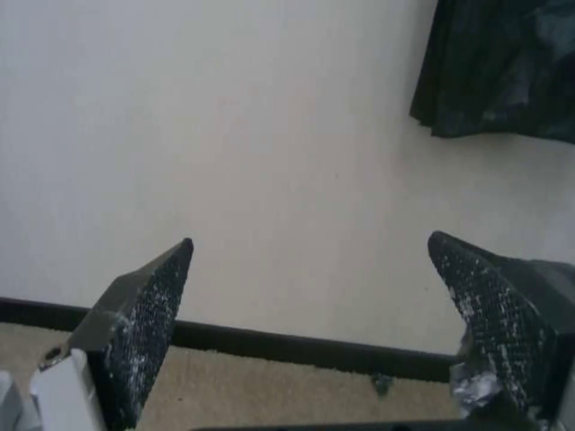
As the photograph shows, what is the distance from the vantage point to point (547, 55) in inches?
15.07

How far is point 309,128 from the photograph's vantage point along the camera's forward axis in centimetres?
48.8

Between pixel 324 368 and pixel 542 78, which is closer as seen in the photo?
pixel 542 78

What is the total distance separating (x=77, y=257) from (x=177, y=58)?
0.415 meters

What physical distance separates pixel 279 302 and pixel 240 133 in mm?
274

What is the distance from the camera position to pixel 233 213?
557 millimetres

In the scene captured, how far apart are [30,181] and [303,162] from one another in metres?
0.542

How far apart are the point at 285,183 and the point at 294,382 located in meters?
0.332

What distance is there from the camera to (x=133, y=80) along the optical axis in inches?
19.20

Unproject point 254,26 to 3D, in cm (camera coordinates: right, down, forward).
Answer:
(-4.7, -22.0, 44.0)

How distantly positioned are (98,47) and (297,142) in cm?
34.7

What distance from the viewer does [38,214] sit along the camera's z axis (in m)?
0.601

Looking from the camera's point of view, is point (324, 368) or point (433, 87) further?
point (324, 368)

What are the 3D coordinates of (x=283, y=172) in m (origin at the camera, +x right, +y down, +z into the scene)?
(-0.005, -0.063, 0.519)

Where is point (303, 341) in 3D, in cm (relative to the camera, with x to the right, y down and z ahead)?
(3.7, 20.1, 64.2)

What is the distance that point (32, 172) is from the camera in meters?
0.567

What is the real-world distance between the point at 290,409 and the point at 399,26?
54.6 centimetres

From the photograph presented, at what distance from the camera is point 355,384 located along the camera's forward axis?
0.639m

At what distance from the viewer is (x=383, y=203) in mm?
523

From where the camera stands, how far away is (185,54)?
18.30 inches
